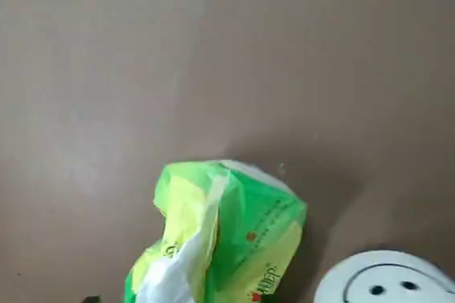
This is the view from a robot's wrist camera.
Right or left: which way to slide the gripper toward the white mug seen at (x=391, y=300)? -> Right, that's it.
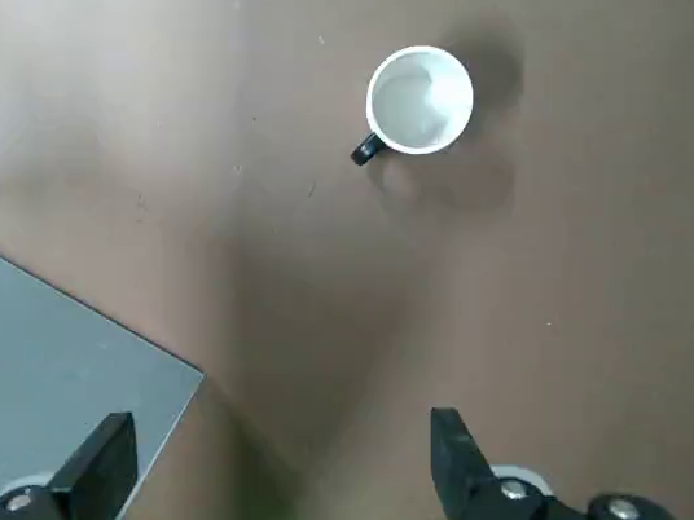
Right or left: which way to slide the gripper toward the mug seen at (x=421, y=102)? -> Right, that's it.
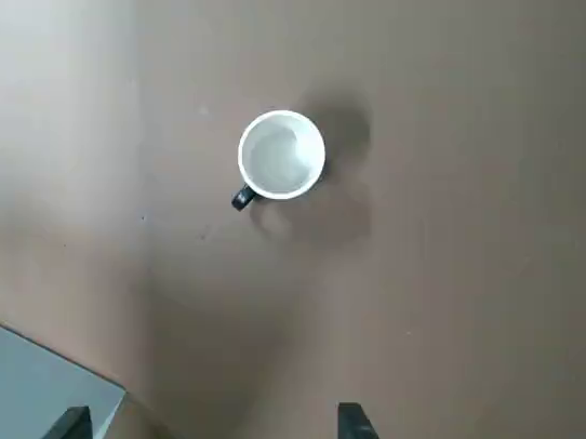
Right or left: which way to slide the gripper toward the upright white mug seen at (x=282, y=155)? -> Right, that's it.
